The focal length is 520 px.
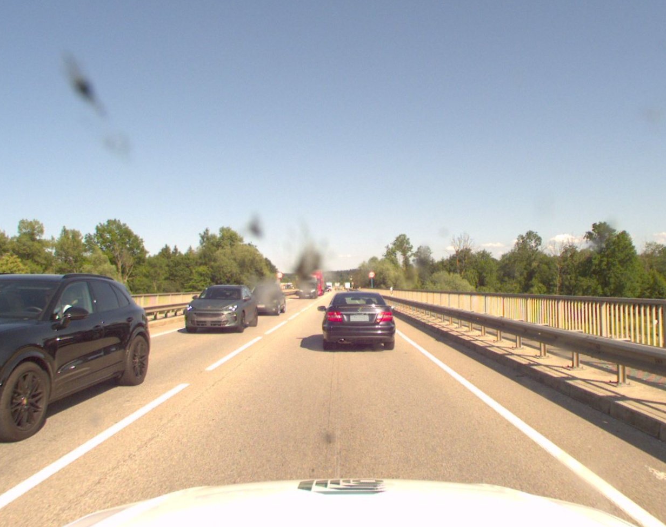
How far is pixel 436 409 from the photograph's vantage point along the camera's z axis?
645cm

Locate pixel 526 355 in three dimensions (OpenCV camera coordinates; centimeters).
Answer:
(371, 177, 1003)

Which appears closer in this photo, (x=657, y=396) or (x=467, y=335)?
(x=657, y=396)

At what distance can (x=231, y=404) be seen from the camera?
6.76m

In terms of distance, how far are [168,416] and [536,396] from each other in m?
4.83

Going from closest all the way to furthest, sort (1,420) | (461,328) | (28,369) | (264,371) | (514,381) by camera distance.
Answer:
(1,420), (28,369), (514,381), (264,371), (461,328)

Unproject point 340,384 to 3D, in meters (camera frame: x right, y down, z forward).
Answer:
(0.10, 1.89, 8.17)

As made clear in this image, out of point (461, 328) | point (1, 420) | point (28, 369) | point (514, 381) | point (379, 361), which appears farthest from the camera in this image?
point (461, 328)

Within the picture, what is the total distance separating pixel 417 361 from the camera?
10670mm

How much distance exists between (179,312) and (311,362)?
19.6 metres

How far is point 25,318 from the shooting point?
5.95m

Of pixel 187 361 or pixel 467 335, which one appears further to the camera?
pixel 467 335

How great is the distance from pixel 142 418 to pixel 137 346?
2171mm

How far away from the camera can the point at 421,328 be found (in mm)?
19239

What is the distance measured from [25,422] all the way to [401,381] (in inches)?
208

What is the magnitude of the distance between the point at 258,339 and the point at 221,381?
22.7 ft

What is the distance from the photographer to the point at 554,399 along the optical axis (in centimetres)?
699

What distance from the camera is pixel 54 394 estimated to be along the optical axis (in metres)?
5.68

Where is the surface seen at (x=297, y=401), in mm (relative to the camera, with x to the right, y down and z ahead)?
(-496, 1845, 7044)

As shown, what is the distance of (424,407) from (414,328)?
505 inches

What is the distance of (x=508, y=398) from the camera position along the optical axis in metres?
7.06

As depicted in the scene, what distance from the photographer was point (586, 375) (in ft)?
25.5
